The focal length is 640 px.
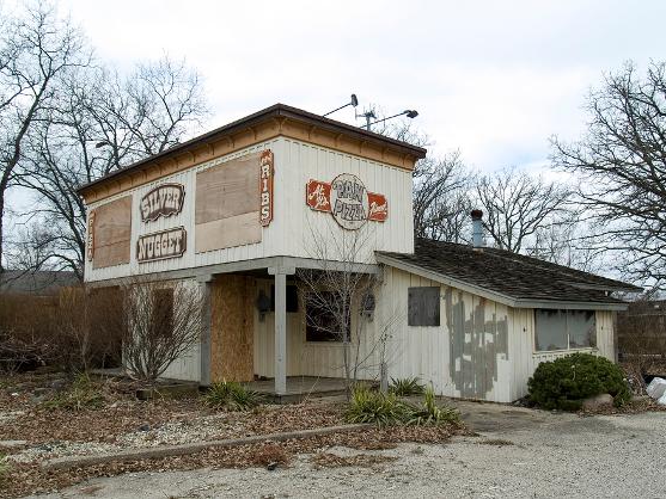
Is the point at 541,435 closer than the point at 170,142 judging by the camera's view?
Yes

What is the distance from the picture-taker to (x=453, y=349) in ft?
41.5

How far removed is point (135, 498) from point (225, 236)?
25.9ft

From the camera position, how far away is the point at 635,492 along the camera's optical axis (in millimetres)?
5995

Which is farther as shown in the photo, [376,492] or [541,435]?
[541,435]

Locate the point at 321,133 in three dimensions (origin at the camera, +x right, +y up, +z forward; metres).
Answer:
(-0.24, 2.31, 12.74)

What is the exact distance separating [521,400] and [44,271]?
27.4m

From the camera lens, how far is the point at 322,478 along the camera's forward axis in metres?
6.59

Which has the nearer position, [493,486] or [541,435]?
[493,486]

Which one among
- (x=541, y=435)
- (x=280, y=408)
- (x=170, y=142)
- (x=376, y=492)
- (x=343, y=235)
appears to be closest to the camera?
(x=376, y=492)

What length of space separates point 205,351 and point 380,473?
8115 millimetres

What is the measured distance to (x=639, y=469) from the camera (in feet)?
22.7

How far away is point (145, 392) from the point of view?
1272 centimetres

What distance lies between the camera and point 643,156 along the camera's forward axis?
79.5 feet

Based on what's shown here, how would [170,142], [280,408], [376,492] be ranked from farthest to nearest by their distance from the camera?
[170,142], [280,408], [376,492]

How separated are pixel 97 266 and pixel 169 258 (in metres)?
4.53

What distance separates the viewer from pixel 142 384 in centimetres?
1274

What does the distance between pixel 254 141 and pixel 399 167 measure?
3643mm

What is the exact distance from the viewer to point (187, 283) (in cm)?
1461

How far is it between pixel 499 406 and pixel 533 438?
291 centimetres

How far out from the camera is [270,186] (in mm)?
12137

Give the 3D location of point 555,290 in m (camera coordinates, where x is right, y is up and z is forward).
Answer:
(4.69, -0.87, 13.45)

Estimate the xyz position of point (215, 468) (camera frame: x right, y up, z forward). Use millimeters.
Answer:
(-1283, -2402, 7061)
